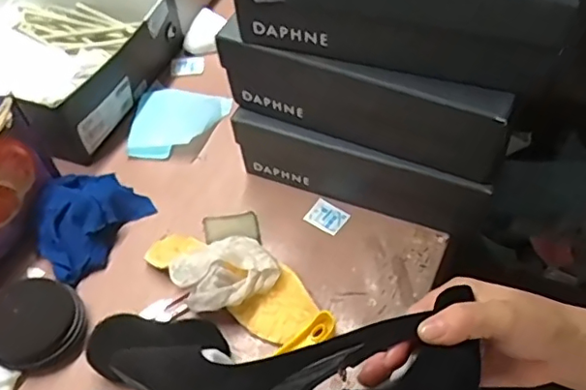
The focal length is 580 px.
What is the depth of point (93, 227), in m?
0.631
